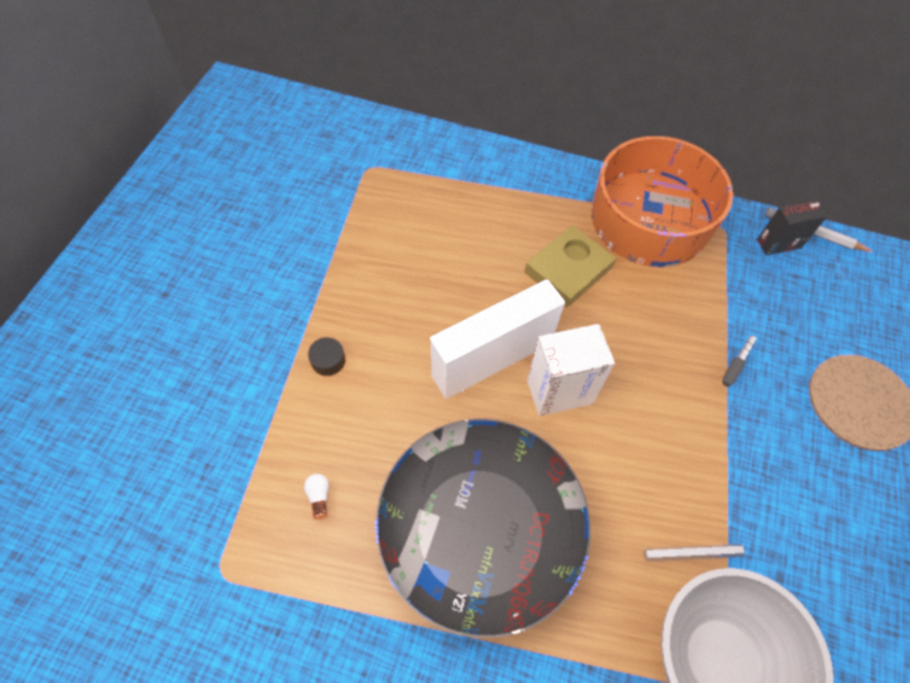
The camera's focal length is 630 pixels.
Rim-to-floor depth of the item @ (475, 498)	4.0 cm
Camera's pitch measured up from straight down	29 deg
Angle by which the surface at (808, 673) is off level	65 deg
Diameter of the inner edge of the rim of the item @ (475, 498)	15.2 cm
